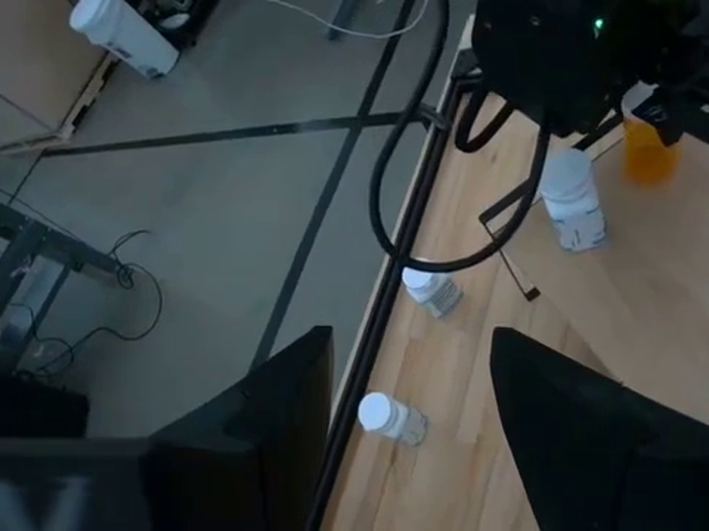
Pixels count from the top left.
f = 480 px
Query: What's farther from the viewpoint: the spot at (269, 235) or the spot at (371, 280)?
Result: The spot at (269, 235).
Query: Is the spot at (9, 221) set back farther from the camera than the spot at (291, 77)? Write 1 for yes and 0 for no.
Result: 0
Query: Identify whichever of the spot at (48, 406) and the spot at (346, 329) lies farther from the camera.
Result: The spot at (48, 406).
